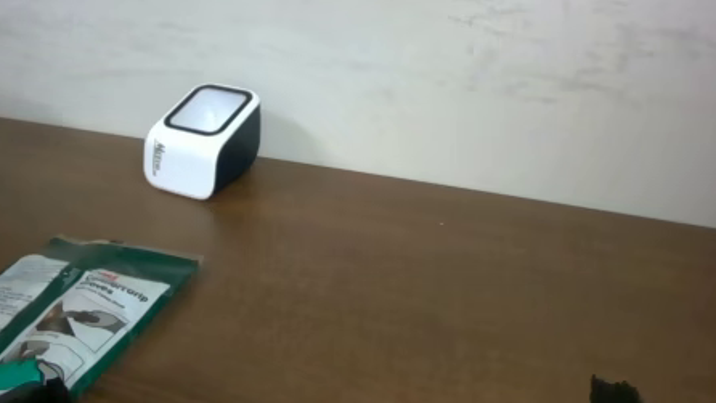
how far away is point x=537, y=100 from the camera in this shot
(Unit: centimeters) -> 58.1 cm
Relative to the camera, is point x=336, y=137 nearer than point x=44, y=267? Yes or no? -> no
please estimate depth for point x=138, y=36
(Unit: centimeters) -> 62.3 cm
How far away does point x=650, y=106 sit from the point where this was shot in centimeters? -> 56.6 cm
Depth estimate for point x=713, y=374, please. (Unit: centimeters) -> 38.2 cm
